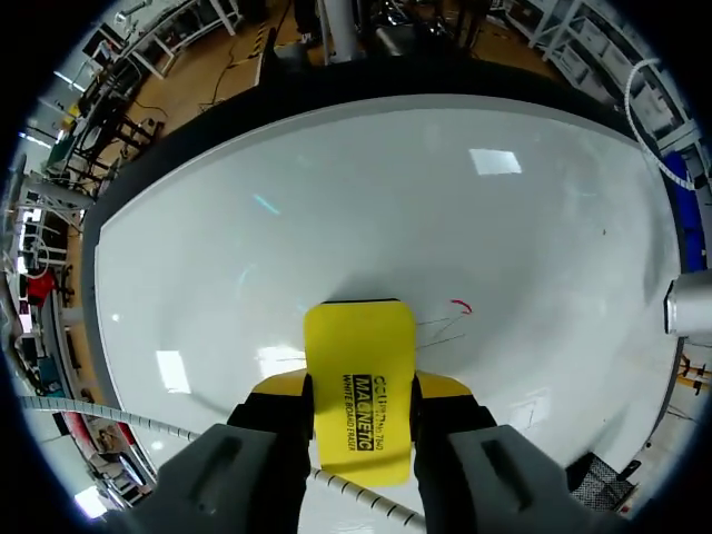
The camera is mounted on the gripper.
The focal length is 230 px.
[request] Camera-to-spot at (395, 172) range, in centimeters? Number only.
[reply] 12.7
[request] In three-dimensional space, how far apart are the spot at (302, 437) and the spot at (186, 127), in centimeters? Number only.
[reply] 26.4
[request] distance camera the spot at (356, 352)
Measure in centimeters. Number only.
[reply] 9.2
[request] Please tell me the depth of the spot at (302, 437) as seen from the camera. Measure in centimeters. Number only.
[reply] 6.2
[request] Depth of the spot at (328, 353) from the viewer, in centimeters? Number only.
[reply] 9.2
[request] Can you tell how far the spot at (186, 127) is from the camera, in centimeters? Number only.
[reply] 14.8
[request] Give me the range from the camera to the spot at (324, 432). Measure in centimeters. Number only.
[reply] 8.6
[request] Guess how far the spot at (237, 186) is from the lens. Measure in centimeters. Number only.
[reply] 13.5
